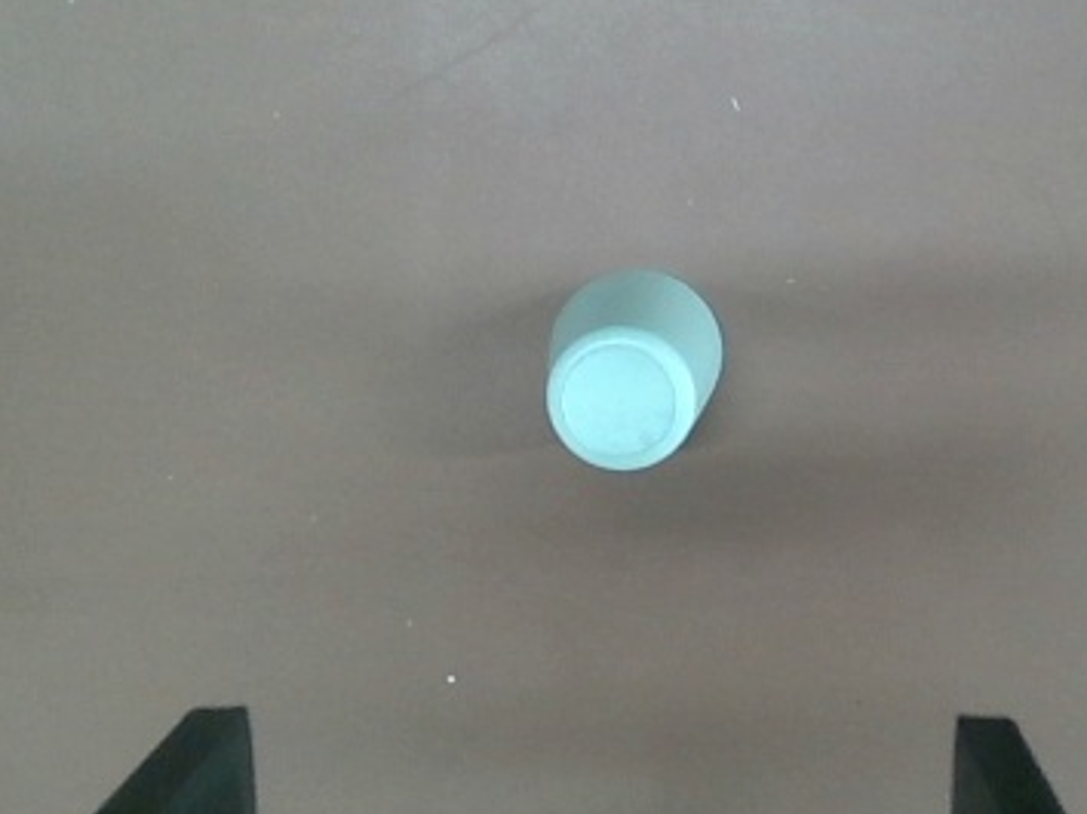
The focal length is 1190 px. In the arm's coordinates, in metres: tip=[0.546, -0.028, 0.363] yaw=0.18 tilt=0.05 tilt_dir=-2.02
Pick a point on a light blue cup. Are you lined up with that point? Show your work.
Light blue cup: at (637, 339)
Spot straight below the gripper: (684, 343)
Offset right in the image ≈ -0.017 m
Offset up in the image ≈ 0.005 m
Image right, in the arm's axes = (cos(yaw), sin(yaw)) = (cos(0.18), sin(0.18)) = (0.984, 0.179)
Image up, in the arm's axes = (-sin(yaw), cos(yaw)) = (-0.179, 0.984)
Move = offset right × image right + offset up × image up = -0.017 × (0.984, 0.179) + 0.005 × (-0.179, 0.984) = (-0.018, 0.002) m
New position = tip + move = (0.546, -0.028) + (-0.018, 0.002) = (0.528, -0.026) m
Distance to move = √((-0.018)² + 0.002²) = 0.018 m
Lined up (within 0.02 m)? 0.018 < 0.02, so yes
